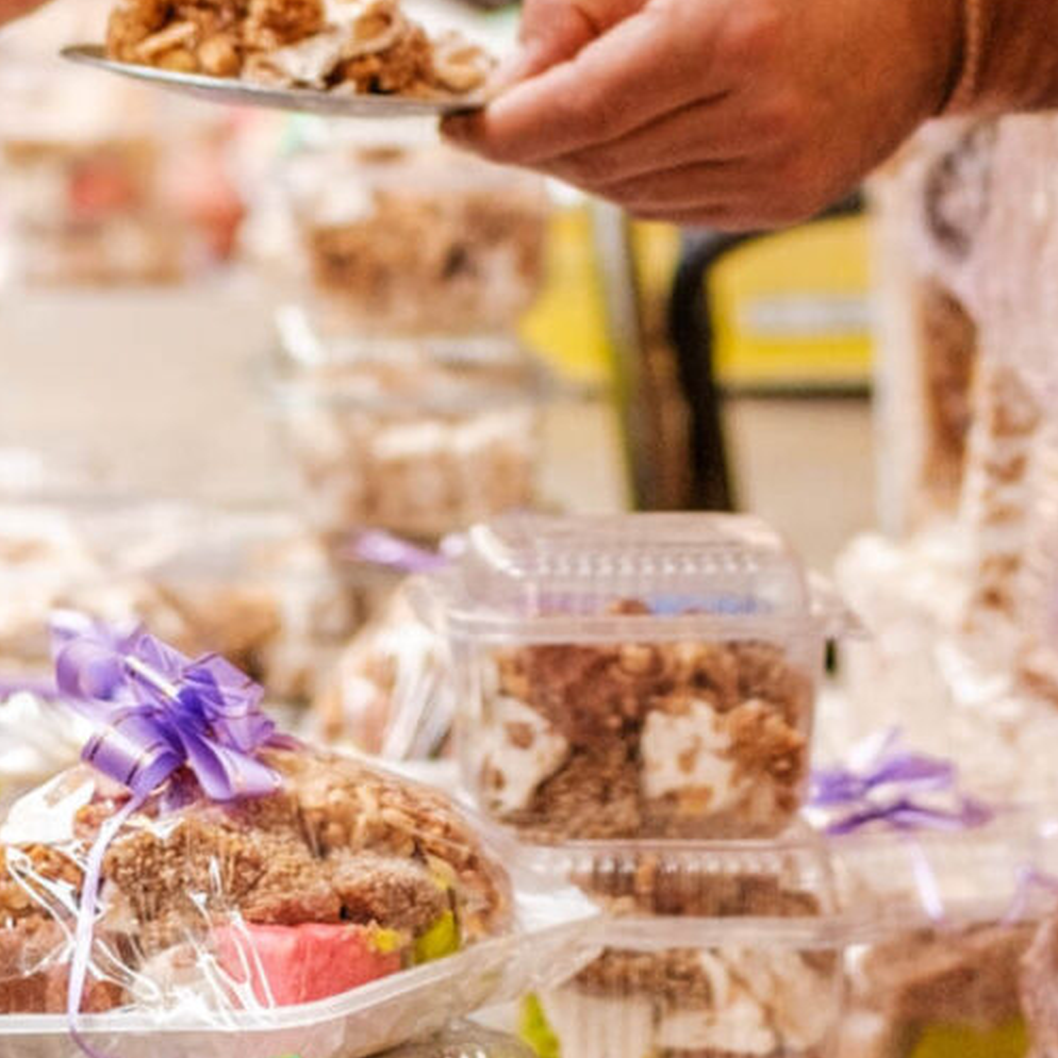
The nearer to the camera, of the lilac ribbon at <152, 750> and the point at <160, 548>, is the lilac ribbon at <152, 750>.
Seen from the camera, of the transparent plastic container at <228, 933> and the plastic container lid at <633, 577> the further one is the plastic container lid.
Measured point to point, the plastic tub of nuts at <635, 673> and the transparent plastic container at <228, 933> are 192 millimetres apart.
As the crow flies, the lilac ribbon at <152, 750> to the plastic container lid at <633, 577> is 194 millimetres.
